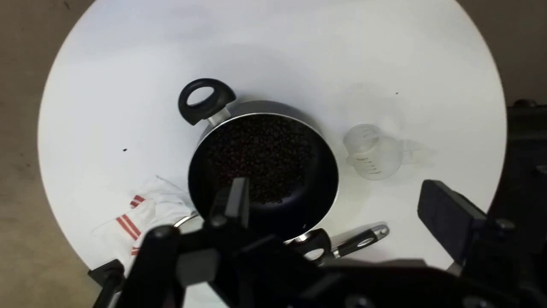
> How long is the handle @ column 200, row 111 from one end to the other?
[A] 15.5 cm
[B] 7.7 cm
B
> From this photo, how wide is the handle @ column 200, row 111?
[A] 7.9 cm
[B] 5.4 cm
[C] 11.4 cm
[D] 16.6 cm
B
> Distance of the black pot @ column 287, row 218 relative to the handle @ column 200, row 111?
[A] 6.8 cm
[B] 27.6 cm
[C] 13.7 cm
B
